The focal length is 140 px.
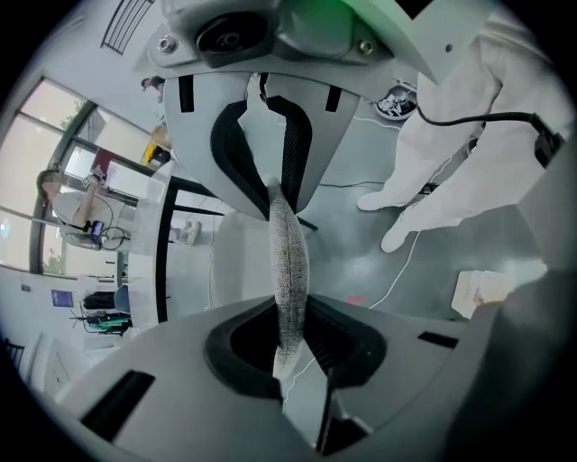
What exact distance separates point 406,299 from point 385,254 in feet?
0.986

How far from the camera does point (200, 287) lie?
119.9cm

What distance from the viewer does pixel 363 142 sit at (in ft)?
2.734

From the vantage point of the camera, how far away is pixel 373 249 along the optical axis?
71.6 centimetres

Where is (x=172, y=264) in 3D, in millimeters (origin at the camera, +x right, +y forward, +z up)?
(-1644, 1515, -508)

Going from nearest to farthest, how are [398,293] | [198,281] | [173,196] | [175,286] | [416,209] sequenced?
[173,196] < [416,209] < [398,293] < [198,281] < [175,286]

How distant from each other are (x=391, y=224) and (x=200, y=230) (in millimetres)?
1736

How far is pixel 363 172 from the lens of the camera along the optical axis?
2.652ft

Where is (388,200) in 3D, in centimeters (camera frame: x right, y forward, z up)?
(52.0, 62.6, 14.8)

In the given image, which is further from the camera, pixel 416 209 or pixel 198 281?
pixel 198 281

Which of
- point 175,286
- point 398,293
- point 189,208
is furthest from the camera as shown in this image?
point 175,286

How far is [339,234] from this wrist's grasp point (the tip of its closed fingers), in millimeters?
760

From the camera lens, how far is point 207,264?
1.211m

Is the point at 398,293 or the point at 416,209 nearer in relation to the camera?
the point at 416,209

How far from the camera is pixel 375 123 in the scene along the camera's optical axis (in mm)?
805

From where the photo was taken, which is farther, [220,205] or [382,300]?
[220,205]

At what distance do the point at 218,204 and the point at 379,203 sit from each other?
1.416 metres

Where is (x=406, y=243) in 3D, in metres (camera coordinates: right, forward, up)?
(0.672, 0.648, -0.085)

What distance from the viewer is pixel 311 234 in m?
0.882

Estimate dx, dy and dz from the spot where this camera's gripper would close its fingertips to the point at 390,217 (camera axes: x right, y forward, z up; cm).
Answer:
(59.3, 59.5, 11.7)

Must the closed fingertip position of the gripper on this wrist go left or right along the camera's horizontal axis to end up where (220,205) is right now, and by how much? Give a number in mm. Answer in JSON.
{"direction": "left", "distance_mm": 733}

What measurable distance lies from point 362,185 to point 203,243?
5.062ft

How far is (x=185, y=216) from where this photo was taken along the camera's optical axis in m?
1.537

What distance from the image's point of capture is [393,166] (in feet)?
2.397

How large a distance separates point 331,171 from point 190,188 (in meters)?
0.850

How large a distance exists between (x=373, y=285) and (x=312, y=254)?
41.7 centimetres

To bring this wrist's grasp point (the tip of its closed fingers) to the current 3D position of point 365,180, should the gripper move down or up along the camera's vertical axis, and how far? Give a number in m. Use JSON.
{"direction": "up", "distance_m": 0.372}
